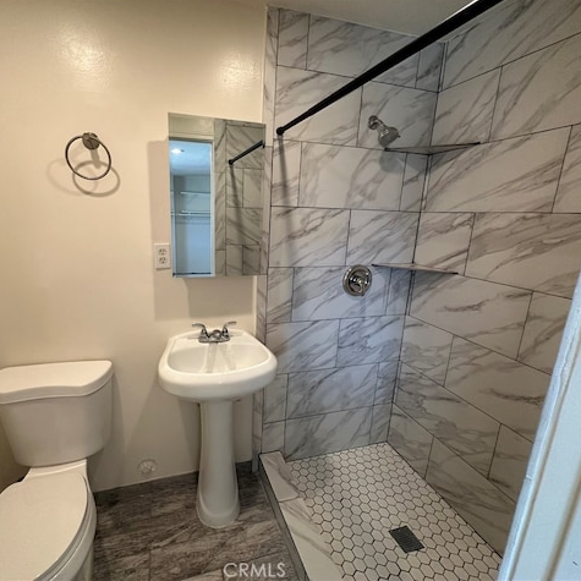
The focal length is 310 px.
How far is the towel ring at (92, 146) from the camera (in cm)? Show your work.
Opposite edges: (88, 132), (88, 181)
Physical span ≈ 20.1 cm
Apparent span = 181 - 132 = 49 px
Distance = focal length · physical span / apparent span = 310 · 20.1 / 49 = 127.2 cm
